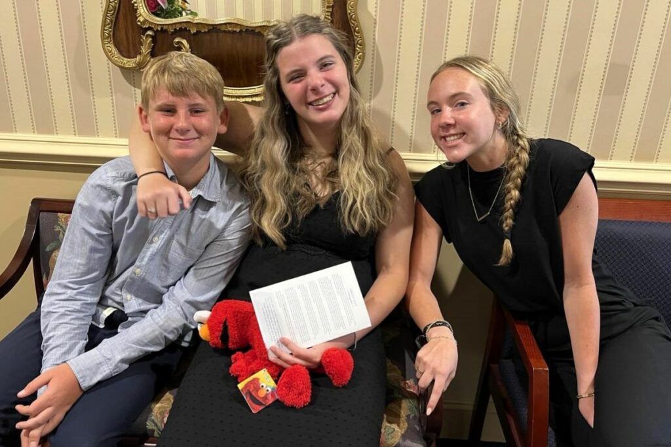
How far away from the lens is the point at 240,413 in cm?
122

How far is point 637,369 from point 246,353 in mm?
1027

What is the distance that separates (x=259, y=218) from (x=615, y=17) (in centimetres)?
130

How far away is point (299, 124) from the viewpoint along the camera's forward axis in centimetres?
160

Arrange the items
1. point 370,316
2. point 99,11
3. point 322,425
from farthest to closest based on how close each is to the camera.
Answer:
point 99,11 → point 370,316 → point 322,425

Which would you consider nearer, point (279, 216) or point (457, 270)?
point (279, 216)

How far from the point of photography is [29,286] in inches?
84.5

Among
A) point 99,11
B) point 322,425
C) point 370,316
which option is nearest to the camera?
point 322,425

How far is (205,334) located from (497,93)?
1023mm

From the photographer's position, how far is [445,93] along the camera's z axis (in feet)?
4.34

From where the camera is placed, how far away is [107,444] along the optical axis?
128cm

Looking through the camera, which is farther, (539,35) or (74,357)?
(539,35)

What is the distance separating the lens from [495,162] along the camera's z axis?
55.7 inches

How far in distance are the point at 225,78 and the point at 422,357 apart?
1117mm

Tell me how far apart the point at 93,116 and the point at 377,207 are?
113cm

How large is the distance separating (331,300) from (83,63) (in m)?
1.25

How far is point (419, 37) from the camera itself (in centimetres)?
167

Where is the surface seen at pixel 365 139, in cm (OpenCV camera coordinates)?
(9, -26, 155)

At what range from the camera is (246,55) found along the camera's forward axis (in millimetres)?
1689

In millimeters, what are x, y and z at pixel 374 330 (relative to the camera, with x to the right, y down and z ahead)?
(117, 321, 1509)

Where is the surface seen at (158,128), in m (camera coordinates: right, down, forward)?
(-0.47, -0.26, 1.35)

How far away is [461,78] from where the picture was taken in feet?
4.33

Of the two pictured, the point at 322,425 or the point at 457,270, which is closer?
the point at 322,425
